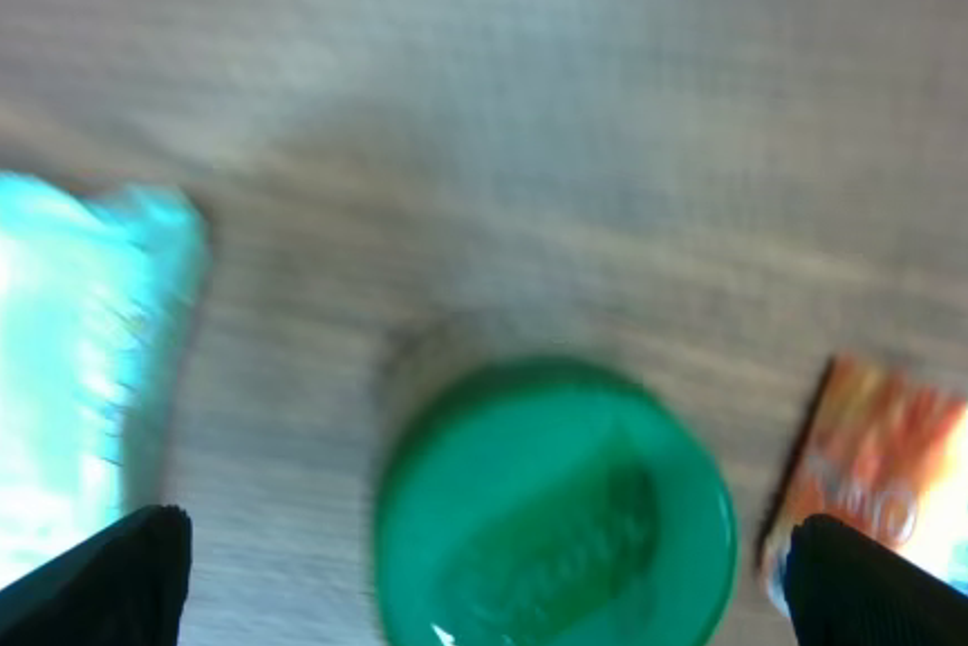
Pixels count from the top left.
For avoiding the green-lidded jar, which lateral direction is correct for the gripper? left
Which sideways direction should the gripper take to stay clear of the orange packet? left
